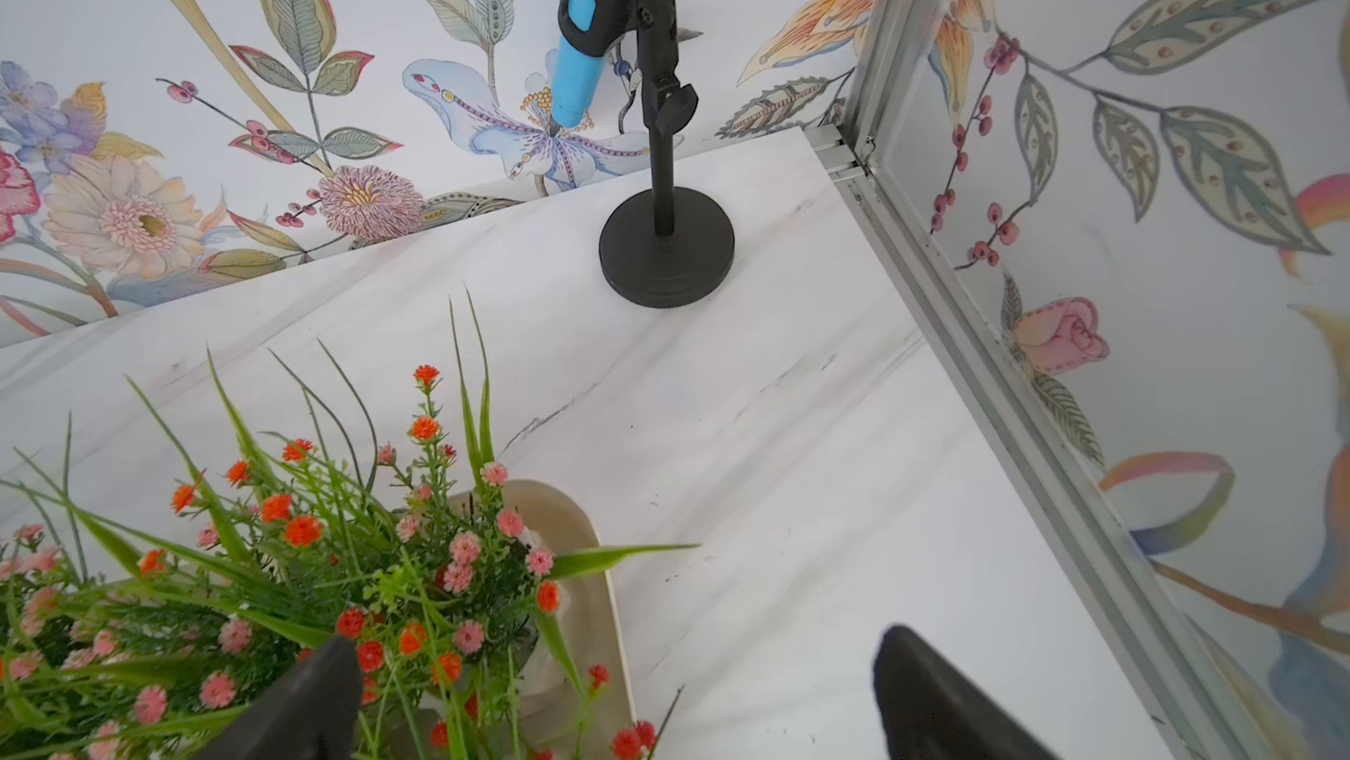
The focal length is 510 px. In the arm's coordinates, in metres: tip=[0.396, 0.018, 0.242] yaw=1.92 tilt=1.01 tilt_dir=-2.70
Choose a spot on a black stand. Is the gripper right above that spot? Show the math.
Black stand: pixel (667, 252)
Spot straight below the gripper: (667, 702)
Gap right in the image ≈ 0.014 m
Gap up in the image ≈ 0.290 m
Image right, in the arm's axes = (cos(yaw), sin(yaw)) = (cos(1.92), sin(1.92)) = (-0.342, 0.940)
Image up, in the arm's axes = (-sin(yaw), cos(yaw)) = (-0.940, -0.342)
Move = gap right × image right + gap up × image up = 0.014 × (-0.342, 0.940) + 0.290 × (-0.940, -0.342) = (-0.277, -0.086) m
New position = tip + move = (0.396, 0.018) + (-0.277, -0.086) = (0.119, -0.068) m
Length of the move = √((-0.277)² + (-0.086)²) = 0.290 m
Lined up (within 0.02 m)? 0.290 ≥ 0.02, so no
